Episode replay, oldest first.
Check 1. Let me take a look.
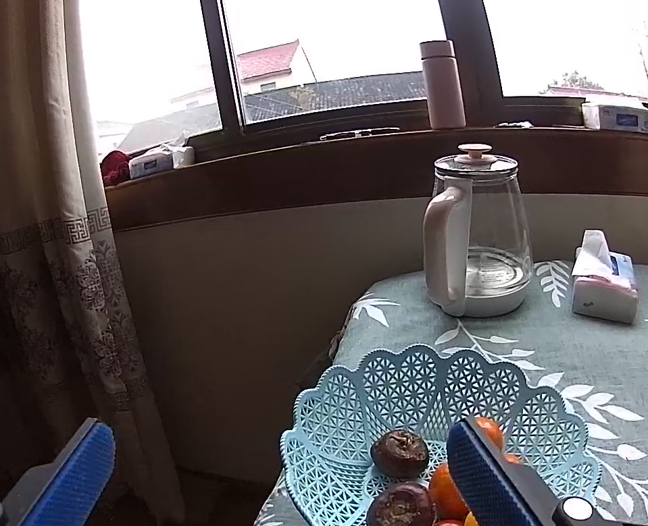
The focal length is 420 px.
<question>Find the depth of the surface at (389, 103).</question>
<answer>81.0 cm</answer>
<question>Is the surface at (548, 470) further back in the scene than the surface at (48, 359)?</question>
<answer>no</answer>
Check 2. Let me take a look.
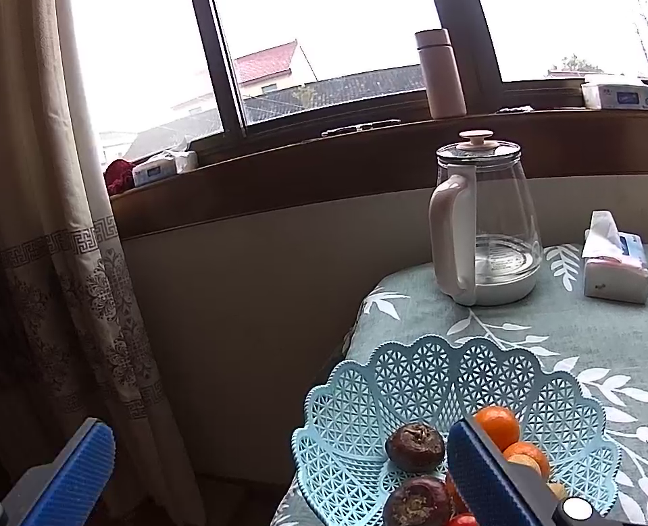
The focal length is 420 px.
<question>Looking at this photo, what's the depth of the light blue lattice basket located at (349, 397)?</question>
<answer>29.5 cm</answer>
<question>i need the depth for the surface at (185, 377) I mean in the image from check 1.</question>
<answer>97.2 cm</answer>
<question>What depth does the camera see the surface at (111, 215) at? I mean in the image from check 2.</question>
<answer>82.1 cm</answer>
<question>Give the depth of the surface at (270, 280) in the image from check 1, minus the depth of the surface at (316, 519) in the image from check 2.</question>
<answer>59.4 cm</answer>
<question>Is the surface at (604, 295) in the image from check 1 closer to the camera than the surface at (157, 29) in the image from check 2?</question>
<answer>yes</answer>
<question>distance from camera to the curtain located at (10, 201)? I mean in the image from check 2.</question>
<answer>75.7 cm</answer>
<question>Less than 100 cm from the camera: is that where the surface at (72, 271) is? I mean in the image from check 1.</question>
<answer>yes</answer>
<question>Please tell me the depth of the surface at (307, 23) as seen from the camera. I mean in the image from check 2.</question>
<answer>80.5 cm</answer>
